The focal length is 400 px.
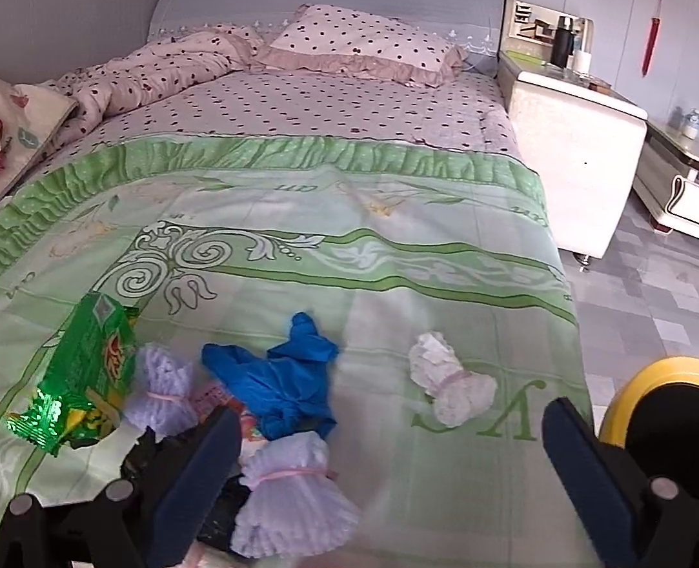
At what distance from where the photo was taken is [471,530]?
216mm

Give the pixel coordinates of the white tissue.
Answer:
(450, 390)

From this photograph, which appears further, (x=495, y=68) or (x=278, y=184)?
(x=495, y=68)

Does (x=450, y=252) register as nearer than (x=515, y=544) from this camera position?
No

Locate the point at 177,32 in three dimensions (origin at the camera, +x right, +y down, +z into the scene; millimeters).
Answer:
(-1029, -1446, 1802)

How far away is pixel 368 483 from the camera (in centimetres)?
24.9

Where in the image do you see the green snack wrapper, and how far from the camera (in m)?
(84, 375), 0.223 m

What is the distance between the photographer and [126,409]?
0.262 meters

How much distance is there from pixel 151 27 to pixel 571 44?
2.335 meters

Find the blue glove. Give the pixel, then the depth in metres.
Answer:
(288,382), 0.294 metres

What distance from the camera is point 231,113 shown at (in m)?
0.986

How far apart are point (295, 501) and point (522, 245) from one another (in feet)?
1.342

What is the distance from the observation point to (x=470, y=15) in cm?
150.7

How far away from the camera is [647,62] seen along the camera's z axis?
5.038ft

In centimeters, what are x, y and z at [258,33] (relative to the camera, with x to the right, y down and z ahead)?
(-47.0, -120.8, 161.5)

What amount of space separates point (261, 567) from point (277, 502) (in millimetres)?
67

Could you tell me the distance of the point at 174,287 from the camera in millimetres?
420

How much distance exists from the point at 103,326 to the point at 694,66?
111.13 inches

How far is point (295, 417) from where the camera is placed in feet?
0.903

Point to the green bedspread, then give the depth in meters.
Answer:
[288,259], 0.457 meters
